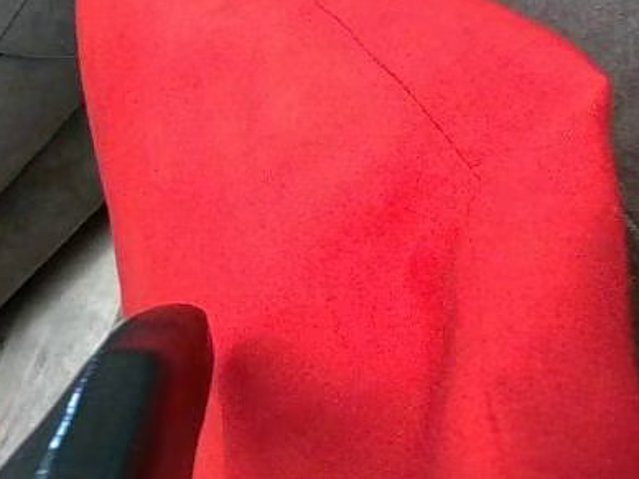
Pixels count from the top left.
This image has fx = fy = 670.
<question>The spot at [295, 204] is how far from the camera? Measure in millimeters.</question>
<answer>112 millimeters</answer>
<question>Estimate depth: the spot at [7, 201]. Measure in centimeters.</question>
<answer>89.7 centimeters</answer>
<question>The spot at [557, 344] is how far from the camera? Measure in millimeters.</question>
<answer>61 millimeters</answer>
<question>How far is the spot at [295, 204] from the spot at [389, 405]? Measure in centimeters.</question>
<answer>3.9 centimeters</answer>
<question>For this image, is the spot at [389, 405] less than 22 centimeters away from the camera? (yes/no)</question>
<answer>yes</answer>
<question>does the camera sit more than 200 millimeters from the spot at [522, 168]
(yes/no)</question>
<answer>no</answer>
